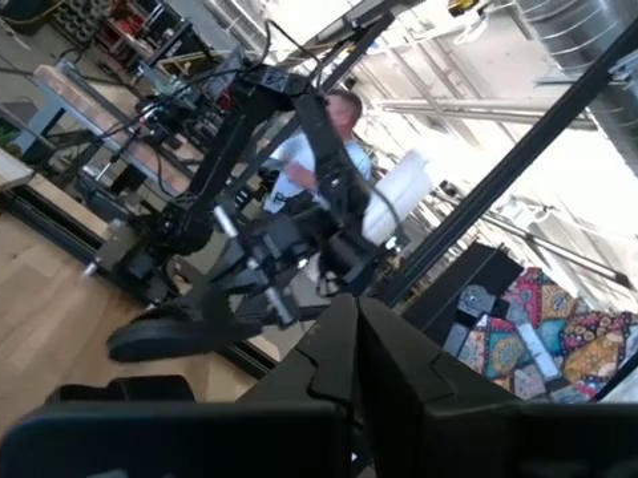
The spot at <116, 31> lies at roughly 4.095 meters from the camera.
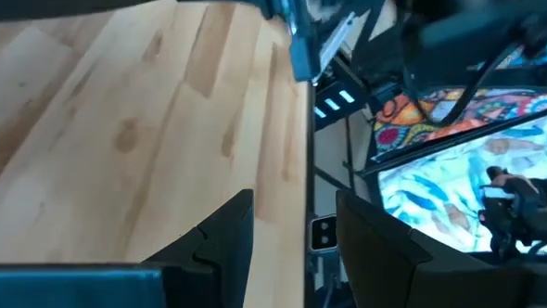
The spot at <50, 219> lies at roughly 0.201 meters from the camera.
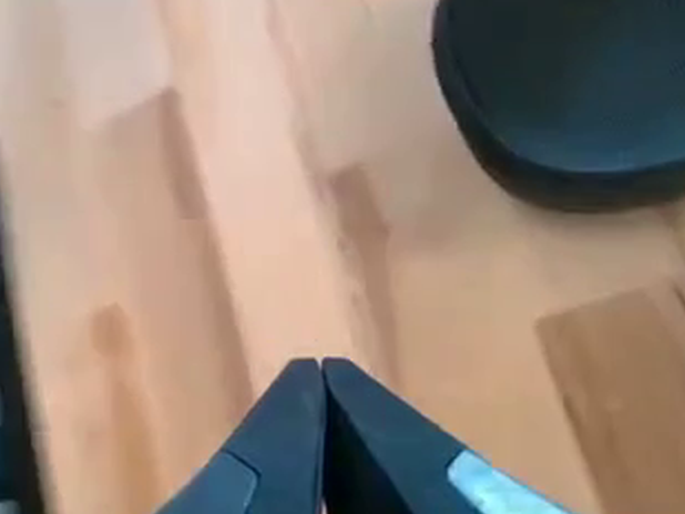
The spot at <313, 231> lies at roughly 0.232 meters from the camera.
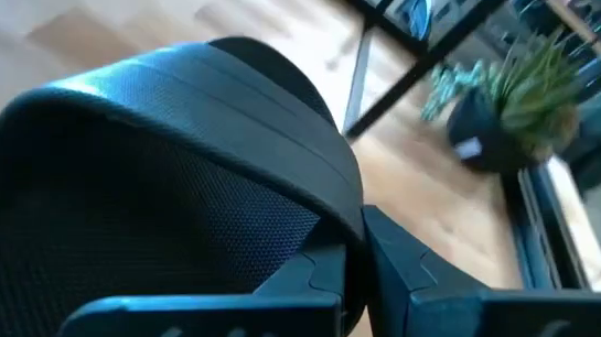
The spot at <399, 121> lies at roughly 0.326 meters from the camera.
